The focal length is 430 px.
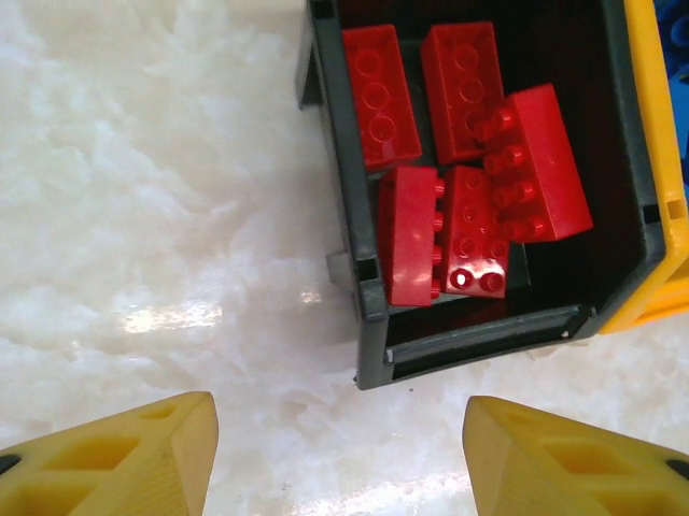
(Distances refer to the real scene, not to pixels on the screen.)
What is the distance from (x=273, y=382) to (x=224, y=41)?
0.176m

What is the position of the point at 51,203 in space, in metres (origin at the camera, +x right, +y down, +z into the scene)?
(-0.138, -0.028, 0.202)

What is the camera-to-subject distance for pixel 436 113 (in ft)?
0.700

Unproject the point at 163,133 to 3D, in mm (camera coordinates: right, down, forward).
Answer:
(-87, -64, 210)

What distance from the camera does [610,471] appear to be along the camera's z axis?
6.7 cm

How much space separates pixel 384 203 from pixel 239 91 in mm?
94

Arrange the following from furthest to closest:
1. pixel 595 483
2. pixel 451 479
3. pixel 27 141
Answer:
pixel 451 479 → pixel 27 141 → pixel 595 483

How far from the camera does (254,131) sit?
0.216 m

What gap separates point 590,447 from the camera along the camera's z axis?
0.070m

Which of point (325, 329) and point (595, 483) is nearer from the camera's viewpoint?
point (595, 483)

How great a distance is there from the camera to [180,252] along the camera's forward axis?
0.691 ft

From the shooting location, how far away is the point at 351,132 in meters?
0.143

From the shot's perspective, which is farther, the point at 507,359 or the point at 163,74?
the point at 507,359

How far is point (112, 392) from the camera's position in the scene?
20.5cm

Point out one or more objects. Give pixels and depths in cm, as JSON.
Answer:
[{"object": "black bin", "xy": [343, 182], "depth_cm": 14.2}, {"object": "table", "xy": [162, 215], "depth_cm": 20.9}]

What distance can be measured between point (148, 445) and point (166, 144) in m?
0.176

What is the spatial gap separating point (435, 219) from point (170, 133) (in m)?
0.137

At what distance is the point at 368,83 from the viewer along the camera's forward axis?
199mm
